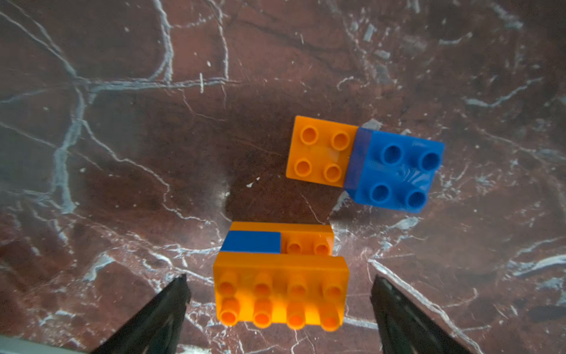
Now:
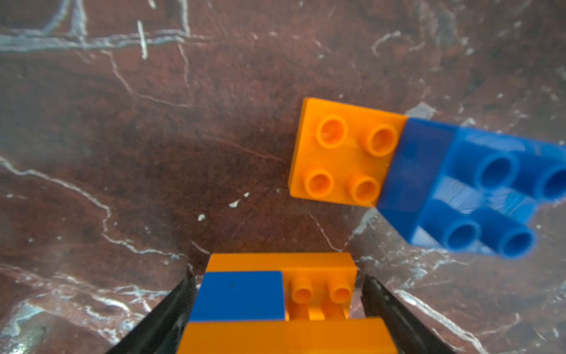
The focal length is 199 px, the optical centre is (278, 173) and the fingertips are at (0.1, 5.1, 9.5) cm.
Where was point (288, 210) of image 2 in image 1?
[285, 190]
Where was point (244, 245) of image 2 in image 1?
[255, 216]
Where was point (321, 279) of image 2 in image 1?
[308, 240]
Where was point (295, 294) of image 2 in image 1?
[289, 247]
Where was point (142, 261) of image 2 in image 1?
[185, 225]
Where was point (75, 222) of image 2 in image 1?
[147, 194]
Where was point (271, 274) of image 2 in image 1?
[273, 233]
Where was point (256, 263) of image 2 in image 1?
[263, 227]
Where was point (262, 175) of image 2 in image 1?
[268, 165]
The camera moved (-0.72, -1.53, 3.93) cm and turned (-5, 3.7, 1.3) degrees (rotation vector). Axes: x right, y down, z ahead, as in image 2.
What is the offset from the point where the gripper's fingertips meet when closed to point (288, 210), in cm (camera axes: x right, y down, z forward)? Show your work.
In image 1: (285, 190)
Lens distortion: small
Without the rotation = (285, 190) rotated by (5, -3.7, -1.3) degrees = (272, 173)
Shift in y = 173 - 210 = -37 px
Pixels from centre = 173 - 173 = 0 px
Depth = (focal length * move down - pixels from centre * move ahead) / shift = (199 * (-1.53) - 0 * 3.93) / (-37) = (-304.47 - 0) / (-37) = -304.47 / (-37) = 8.2 cm
Right of the camera = (x - centre x) * depth / focal length = (288 - 278) * 8.2 / 199 = 0.4 cm
Down from the camera = (y - centre y) * depth / focal length = (210 - 173) * 8.2 / 199 = 1.5 cm
Offset = (right, down, depth) - fingertips = (0.4, 1.5, 8.2) - (0.1, 5.1, 9.5) = (0.3, -3.6, -1.3) cm
Between the fingers? no
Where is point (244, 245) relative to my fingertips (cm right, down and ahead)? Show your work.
In image 1: (255, 216)
Lens distortion: small
Without the rotation = (255, 216) rotated by (5, -3.7, -1.3) degrees = (243, 199)
Shift in y = 199 - 245 = -46 px
Pixels from centre = 199 - 173 = 26 px
Depth = (focal length * move down - pixels from centre * move ahead) / shift = (199 * (-1.53) - 26 * 3.93) / (-46) = (-304.47 - 102.18) / (-46) = -406.65 / (-46) = 8.8 cm
Right of the camera ~ -1.5 cm
Down from the camera ~ 3.0 cm
Offset = (right, down, depth) - fingertips = (-1.5, 3.0, 8.8) - (0.1, 5.1, 9.5) = (-1.6, -2.1, -0.7) cm
Between the fingers? no
